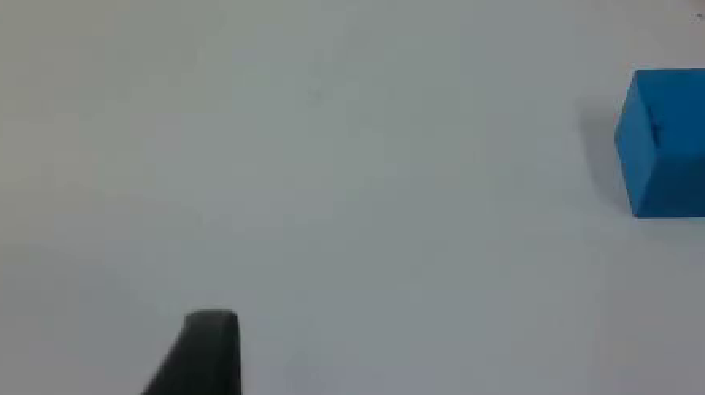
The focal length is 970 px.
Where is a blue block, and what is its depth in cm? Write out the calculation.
Location: (689, 130)
Opposite edges: (690, 70), (690, 216)
Size in pixels = 216 - 70 = 146 px
True size: about 6.7 cm
Depth = focal length * true size / size in pixels = 970 * 6.7 / 146 = 44.5 cm
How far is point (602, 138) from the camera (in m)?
0.492
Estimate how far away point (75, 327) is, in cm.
44.6
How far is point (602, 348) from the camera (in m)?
0.419
